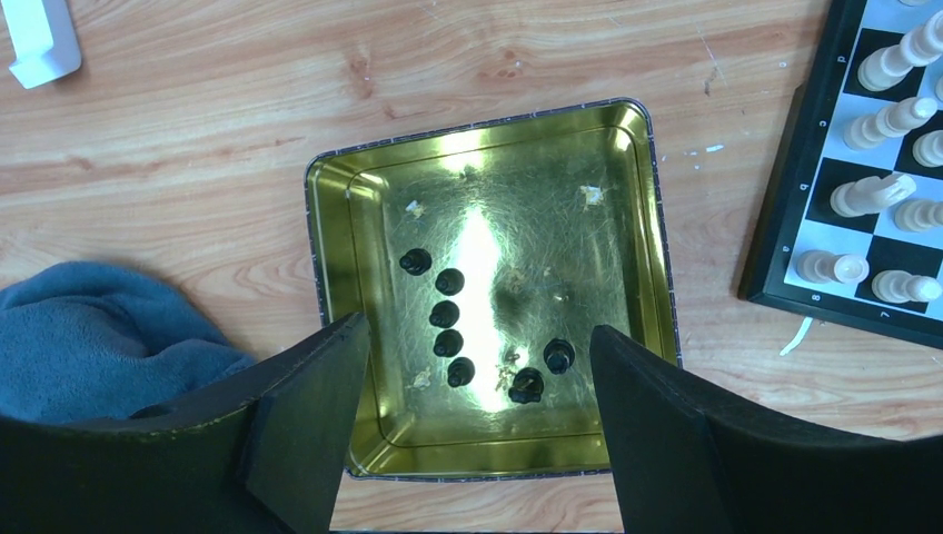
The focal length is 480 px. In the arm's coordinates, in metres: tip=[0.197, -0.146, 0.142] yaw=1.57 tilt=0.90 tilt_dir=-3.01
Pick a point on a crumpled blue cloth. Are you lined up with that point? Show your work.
Crumpled blue cloth: pixel (100, 334)
Spot straight below the gripper: (517, 307)
Error right in the image ≈ -0.229 m
Error up in the image ≈ -0.018 m
Image right, in the arm's axes = (cos(yaw), sin(yaw)) = (cos(1.57), sin(1.57)) = (0.001, 1.000)
Image up, in the arm's axes = (-sin(yaw), cos(yaw)) = (-1.000, 0.001)
Move = error right * image right + error up * image up = -0.229 * (0.001, 1.000) + (-0.018) * (-1.000, 0.001) = (0.018, -0.229) m
New position = tip + move = (0.197, -0.146) + (0.018, -0.229) = (0.215, -0.375) m
Length of the move = sqrt(0.018^2 + (-0.229)^2) = 0.230 m
Lined up (within 0.02 m)? 0.230 >= 0.02, so no
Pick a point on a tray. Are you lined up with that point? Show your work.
Tray: pixel (334, 223)
Spot straight below the gripper: (517, 307)
Error right in the image ≈ -0.099 m
Error up in the image ≈ 0.046 m
Image right, in the arm's axes = (cos(yaw), sin(yaw)) = (cos(1.57), sin(1.57)) = (0.001, 1.000)
Image up, in the arm's axes = (-sin(yaw), cos(yaw)) = (-1.000, 0.001)
Move = error right * image right + error up * image up = -0.099 * (0.001, 1.000) + 0.046 * (-1.000, 0.001) = (-0.046, -0.099) m
New position = tip + move = (0.197, -0.146) + (-0.046, -0.099) = (0.151, -0.245) m
Length of the move = sqrt((-0.046)^2 + (-0.099)^2) = 0.109 m
Lined up (within 0.02 m)? 0.109 >= 0.02, so no
